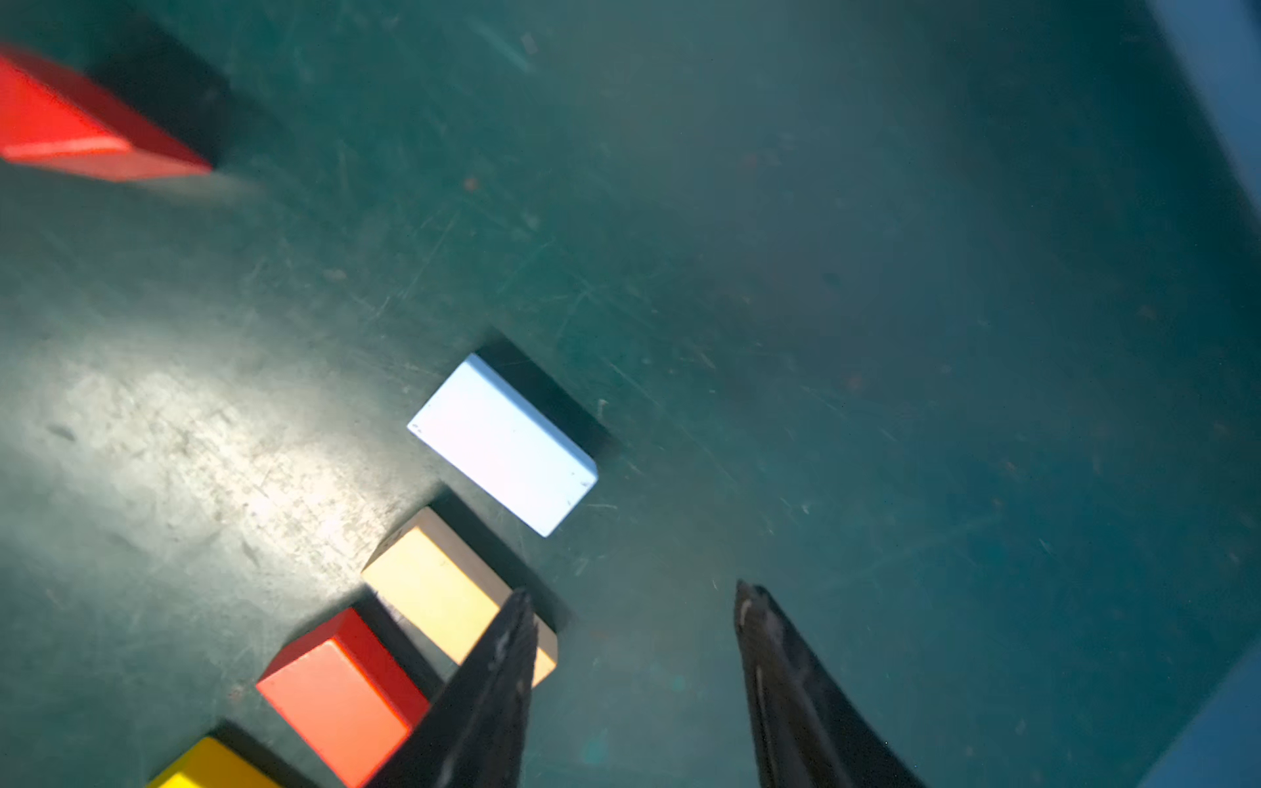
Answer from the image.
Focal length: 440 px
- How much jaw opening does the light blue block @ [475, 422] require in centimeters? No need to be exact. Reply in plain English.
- I'd put it at 3 cm.
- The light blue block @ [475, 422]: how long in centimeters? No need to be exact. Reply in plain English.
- Around 6 cm, longest side.
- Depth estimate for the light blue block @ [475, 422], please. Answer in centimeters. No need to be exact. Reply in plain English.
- About 15 cm from the camera.
